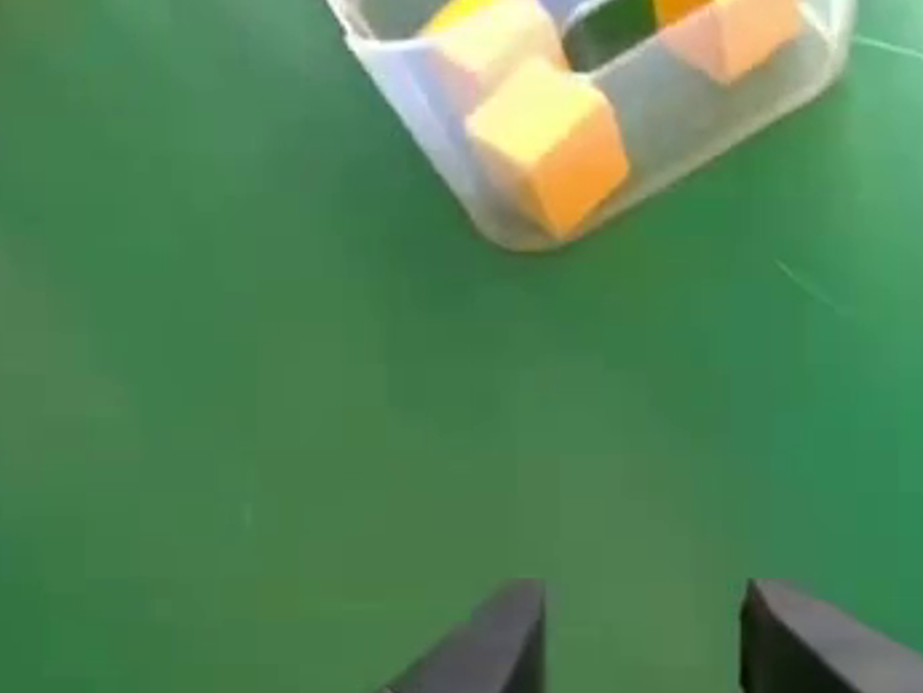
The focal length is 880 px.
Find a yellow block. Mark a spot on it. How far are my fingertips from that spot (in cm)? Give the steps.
Where the fingertips would meet: pixel (659, 611), depth ≈ 10.9 cm
Yellow block: pixel (541, 129), depth ≈ 21.1 cm
Ahead = object depth − fingertip depth = 21.1 − 10.9 = 10.2 cm
Right of the fingertips ≈ -1.9 cm
Down from the fingertips ≈ -9.9 cm
Distance = √(ahead² + right² + down²) = √(10.2² + (-1.9)² + (-9.9)²) = 14.3 cm
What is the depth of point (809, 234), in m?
0.231
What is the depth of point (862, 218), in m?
0.229
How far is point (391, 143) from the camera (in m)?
0.294
